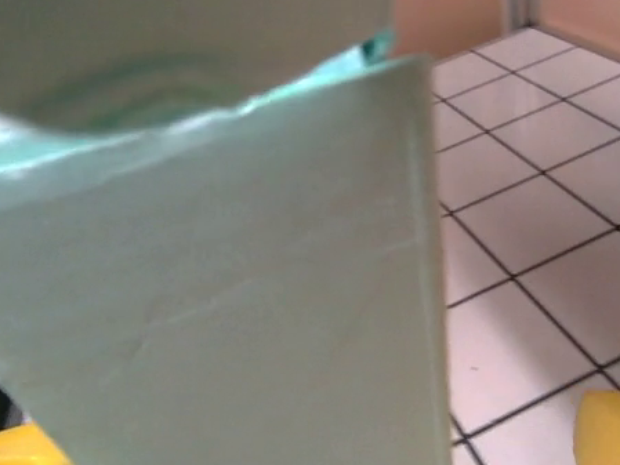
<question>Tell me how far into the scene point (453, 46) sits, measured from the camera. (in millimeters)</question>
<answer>825 millimeters.</answer>
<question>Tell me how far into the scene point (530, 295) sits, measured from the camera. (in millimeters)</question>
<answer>403 millimeters.</answer>
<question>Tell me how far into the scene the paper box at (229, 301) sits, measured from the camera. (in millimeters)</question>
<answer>49 millimeters.</answer>
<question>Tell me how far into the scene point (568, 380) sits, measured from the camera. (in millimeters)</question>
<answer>342 millimeters.</answer>
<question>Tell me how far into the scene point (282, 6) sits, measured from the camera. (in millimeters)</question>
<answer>38 millimeters.</answer>
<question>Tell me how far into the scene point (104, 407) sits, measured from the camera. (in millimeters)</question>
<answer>52 millimeters.</answer>
